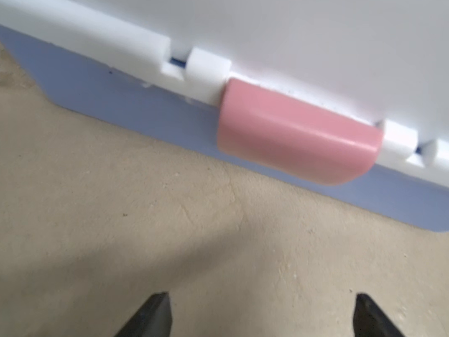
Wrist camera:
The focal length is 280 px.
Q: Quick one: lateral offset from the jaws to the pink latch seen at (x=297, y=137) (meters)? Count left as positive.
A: -0.012
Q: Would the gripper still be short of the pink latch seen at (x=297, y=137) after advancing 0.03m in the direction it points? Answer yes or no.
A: No
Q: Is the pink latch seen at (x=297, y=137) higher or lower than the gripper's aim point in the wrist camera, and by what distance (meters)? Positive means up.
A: +0.055
